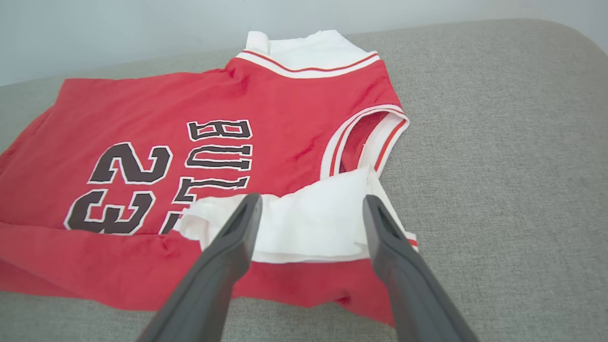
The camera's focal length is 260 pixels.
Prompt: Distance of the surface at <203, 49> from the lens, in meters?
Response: I'd say 0.532 m.

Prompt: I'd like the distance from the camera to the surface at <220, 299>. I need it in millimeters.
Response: The depth is 73 mm.

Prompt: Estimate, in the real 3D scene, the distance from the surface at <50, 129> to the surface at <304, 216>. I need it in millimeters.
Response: About 309 mm, straight-line.

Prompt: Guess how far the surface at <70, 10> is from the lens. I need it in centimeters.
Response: It's 47.5 cm away.

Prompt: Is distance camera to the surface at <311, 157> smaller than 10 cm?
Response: No

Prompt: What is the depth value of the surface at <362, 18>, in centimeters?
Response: It's 45.4 cm away.

